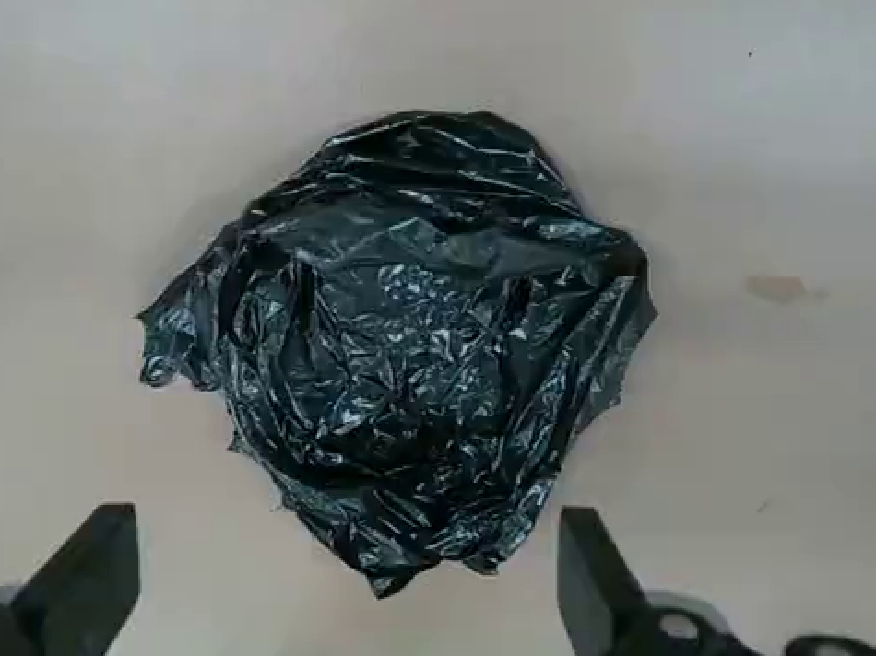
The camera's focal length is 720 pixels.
[request] Is the black bag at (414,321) on the gripper's right or left side? Return JSON.
[reply] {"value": "right"}
[request] Tool tip moves 0.22 meters along its heading. Still short of the black bag afterwards? Return JSON.
[reply] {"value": true}
